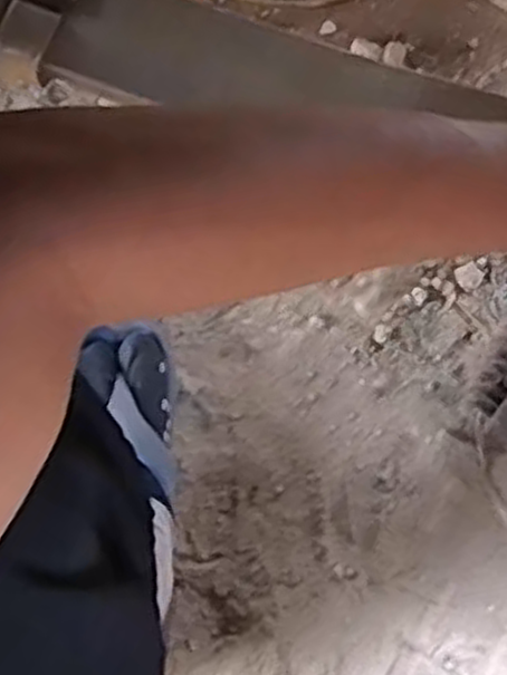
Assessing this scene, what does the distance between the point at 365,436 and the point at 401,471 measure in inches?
1.41

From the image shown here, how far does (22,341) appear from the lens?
0.194 m

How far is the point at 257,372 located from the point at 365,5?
324 mm

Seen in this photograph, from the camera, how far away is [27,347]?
0.195 metres

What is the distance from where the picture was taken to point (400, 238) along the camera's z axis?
275 mm

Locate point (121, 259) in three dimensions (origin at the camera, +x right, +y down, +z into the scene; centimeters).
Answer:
(-3.2, -1.9, 21.0)

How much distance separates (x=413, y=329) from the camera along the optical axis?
26.14 inches

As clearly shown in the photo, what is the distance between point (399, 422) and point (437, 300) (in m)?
0.098

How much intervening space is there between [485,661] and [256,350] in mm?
278

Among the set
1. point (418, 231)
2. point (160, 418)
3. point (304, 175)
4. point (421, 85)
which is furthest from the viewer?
point (160, 418)

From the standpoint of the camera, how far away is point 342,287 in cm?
66.2

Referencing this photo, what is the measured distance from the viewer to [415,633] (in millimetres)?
648

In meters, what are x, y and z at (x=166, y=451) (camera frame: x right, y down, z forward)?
(-0.061, 0.080, 0.649)

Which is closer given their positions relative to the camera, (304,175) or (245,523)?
(304,175)

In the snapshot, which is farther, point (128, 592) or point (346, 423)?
point (346, 423)

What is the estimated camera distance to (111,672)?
27.0 cm

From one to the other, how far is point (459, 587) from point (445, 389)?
0.140 m

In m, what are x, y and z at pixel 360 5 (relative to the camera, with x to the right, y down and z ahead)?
(0.091, -0.285, 0.692)

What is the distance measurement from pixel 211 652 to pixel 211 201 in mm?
520

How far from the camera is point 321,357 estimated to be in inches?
26.24

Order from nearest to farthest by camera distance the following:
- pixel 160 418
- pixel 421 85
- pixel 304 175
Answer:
pixel 304 175, pixel 421 85, pixel 160 418

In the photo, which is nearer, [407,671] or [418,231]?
[418,231]

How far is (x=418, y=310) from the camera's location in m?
0.664
